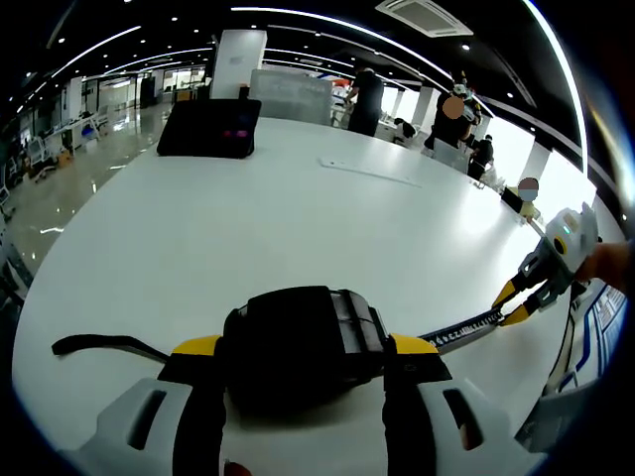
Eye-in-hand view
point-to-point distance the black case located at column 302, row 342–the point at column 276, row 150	50.7 centimetres
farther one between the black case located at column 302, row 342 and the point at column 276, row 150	the point at column 276, row 150
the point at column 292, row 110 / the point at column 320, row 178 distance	87.3 centimetres
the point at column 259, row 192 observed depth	31.4 centimetres
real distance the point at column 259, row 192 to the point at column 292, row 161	17.4 centimetres
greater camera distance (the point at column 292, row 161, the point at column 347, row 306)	the point at column 292, row 161
